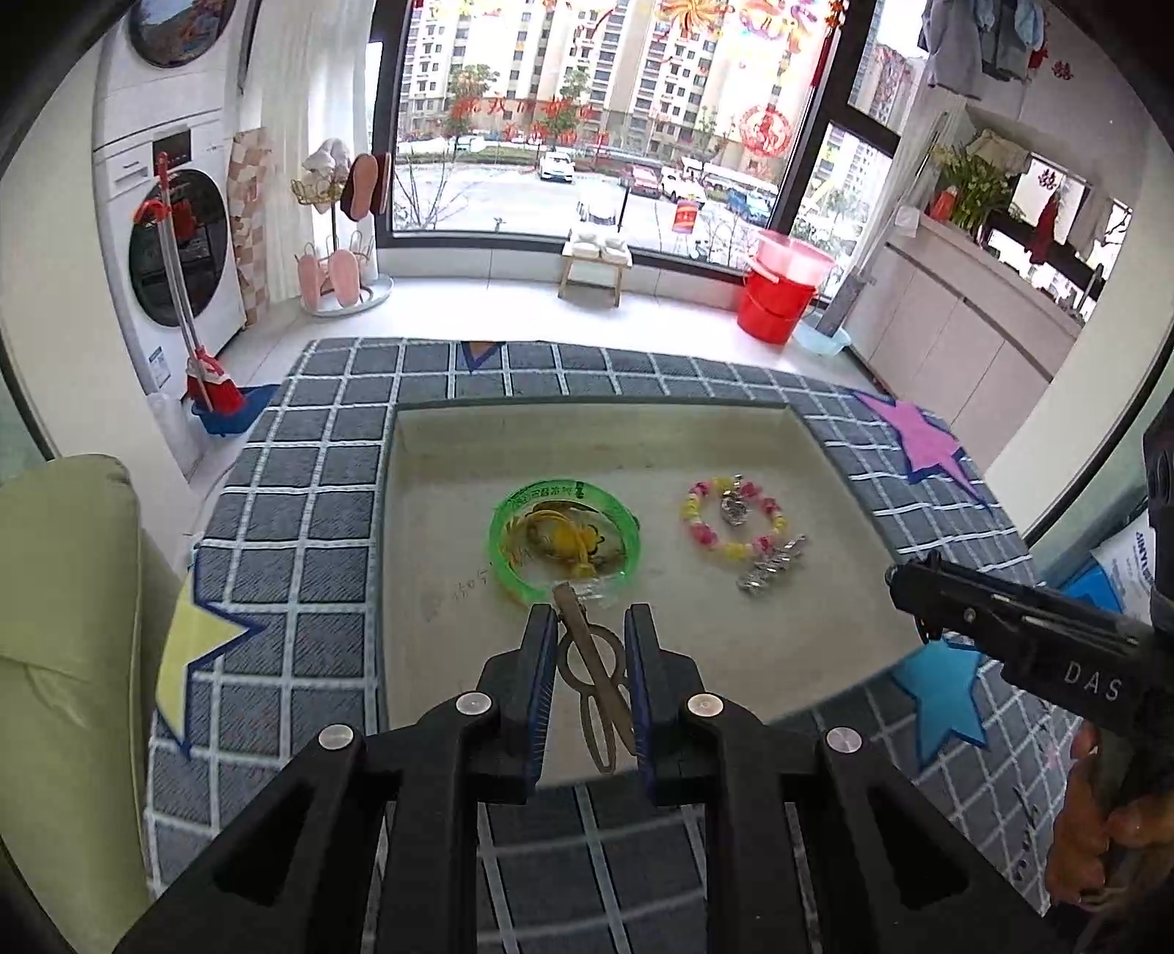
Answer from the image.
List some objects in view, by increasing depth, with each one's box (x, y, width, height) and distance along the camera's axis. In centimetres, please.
white tray: [382, 401, 538, 383]; 23.5 cm
colorful bead bracelet: [681, 476, 106, 85]; 28.2 cm
blue dustpan: [193, 384, 86, 52]; 96.1 cm
small white stool: [558, 241, 74, 66]; 164.0 cm
red bucket: [737, 261, 80, 84]; 165.9 cm

